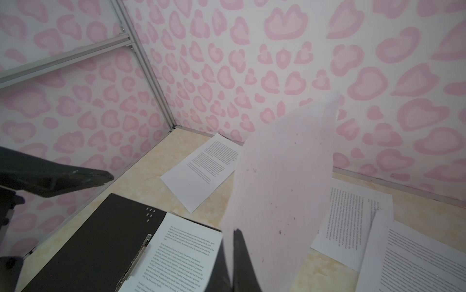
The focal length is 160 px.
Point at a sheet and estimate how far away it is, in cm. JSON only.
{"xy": [193, 179], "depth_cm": 57.9}
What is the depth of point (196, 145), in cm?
72.1
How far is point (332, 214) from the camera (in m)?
0.42
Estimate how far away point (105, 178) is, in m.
0.15
